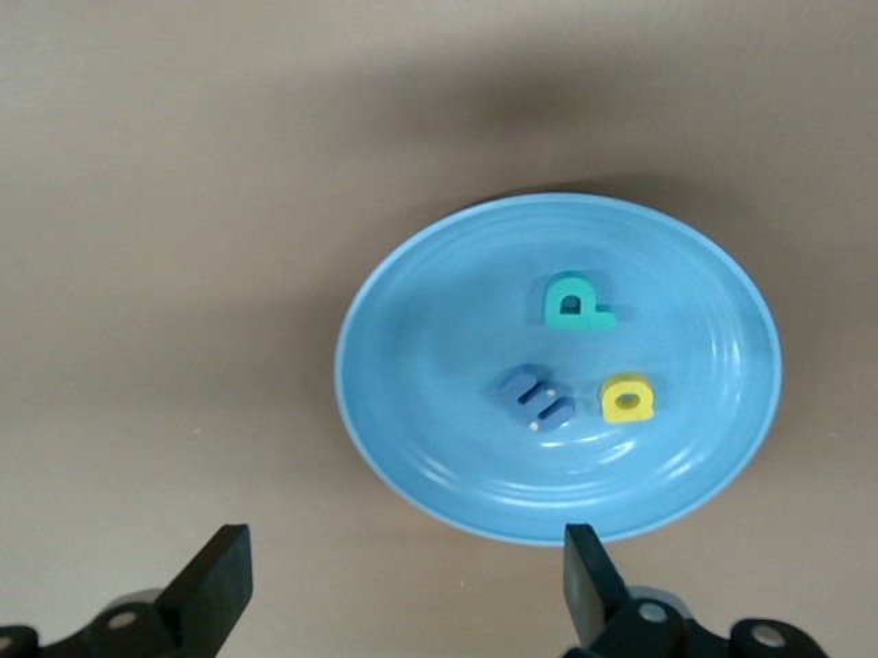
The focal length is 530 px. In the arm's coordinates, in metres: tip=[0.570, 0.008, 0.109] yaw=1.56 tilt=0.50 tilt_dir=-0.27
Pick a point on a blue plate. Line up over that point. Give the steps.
Blue plate: at (443, 321)
Where the gripper would land: (452, 339)
Offset right in the image ≈ -0.003 m
Offset up in the image ≈ 0.010 m
Image right, in the arm's axes = (cos(yaw), sin(yaw)) = (cos(1.56), sin(1.56)) = (0.011, 1.000)
Image up, in the arm's axes = (-sin(yaw), cos(yaw)) = (-1.000, 0.011)
Move = offset right × image right + offset up × image up = -0.003 × (0.011, 1.000) + 0.010 × (-1.000, 0.011) = (-0.010, -0.003) m
Target = tip + move = (0.570, 0.008) + (-0.010, -0.003) = (0.560, 0.005) m
Length of the move = √((-0.010)² + (-0.003)²) = 0.010 m
Lined up before moving (within 0.02 m)? 0.010 < 0.02, so yes
